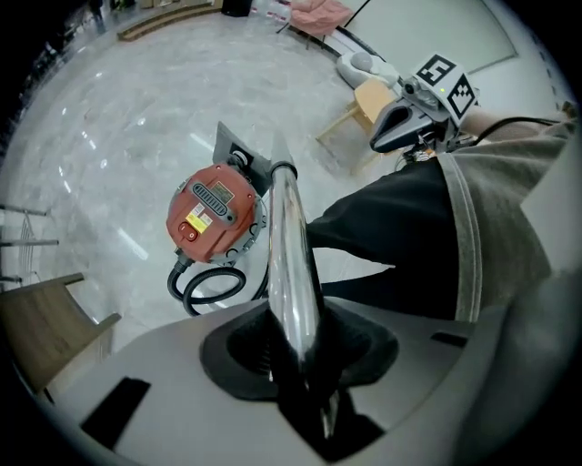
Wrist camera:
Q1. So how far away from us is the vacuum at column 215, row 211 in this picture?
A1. 11.9 inches

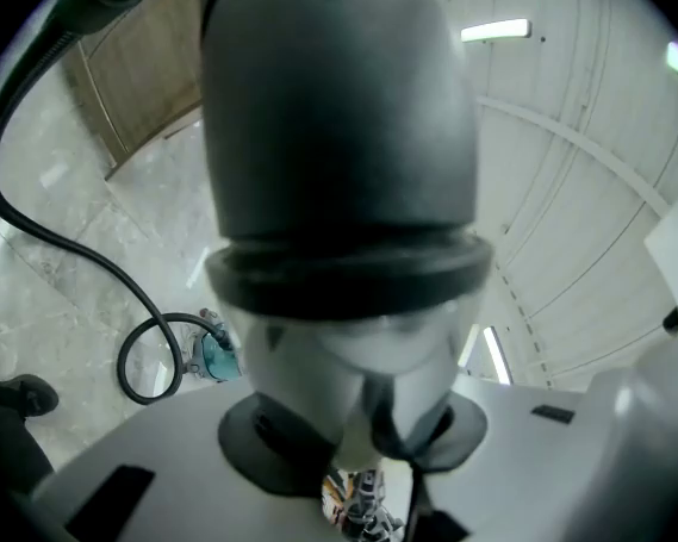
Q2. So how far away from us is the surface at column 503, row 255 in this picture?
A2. 75.5 inches

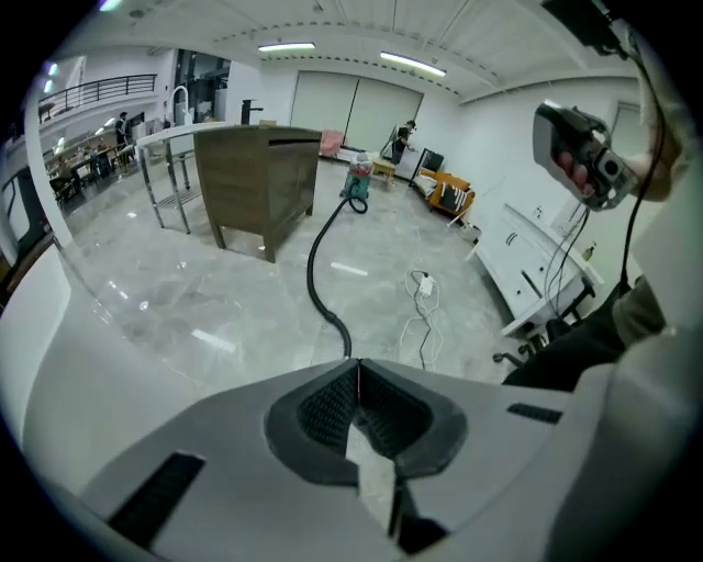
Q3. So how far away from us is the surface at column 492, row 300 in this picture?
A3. 50.0 inches

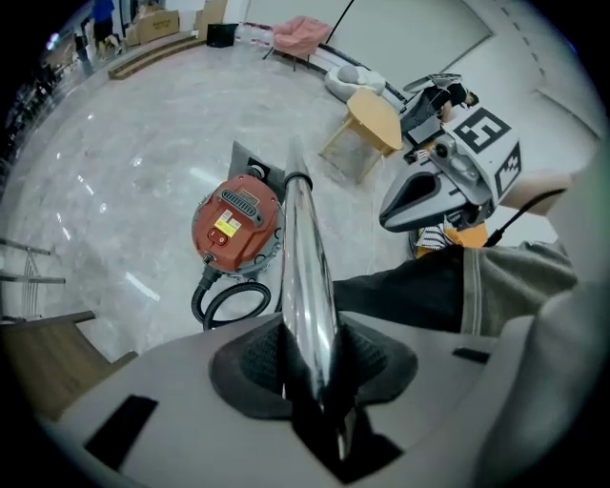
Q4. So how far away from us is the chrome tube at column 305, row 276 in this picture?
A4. 3.7 inches

